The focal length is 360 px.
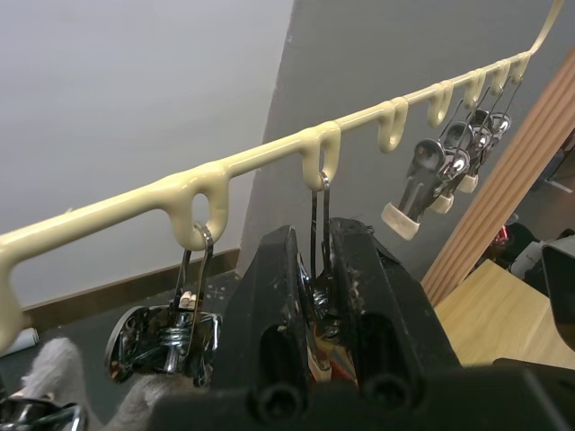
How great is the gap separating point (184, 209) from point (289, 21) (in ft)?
2.986

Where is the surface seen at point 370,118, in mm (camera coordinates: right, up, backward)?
(28, 34, -128)

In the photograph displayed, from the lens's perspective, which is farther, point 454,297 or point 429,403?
point 454,297

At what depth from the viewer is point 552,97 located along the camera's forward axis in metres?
0.371

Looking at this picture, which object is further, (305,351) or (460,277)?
(460,277)

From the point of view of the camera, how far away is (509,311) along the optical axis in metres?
0.454

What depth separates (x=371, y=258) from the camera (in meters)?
0.078

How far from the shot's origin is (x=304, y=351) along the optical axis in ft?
0.216

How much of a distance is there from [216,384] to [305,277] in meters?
0.036

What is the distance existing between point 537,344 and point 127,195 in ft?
1.628

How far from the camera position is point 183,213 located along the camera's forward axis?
3.26 inches

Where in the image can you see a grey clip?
(316,233)

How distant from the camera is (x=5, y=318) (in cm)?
8.0

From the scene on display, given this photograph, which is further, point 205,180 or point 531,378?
point 205,180

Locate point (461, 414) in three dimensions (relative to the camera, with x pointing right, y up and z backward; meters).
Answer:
(0.021, -0.025, -0.044)

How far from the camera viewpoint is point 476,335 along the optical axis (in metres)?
0.402

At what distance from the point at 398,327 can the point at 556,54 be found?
44.4 cm

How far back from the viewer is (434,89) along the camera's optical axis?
15.7cm
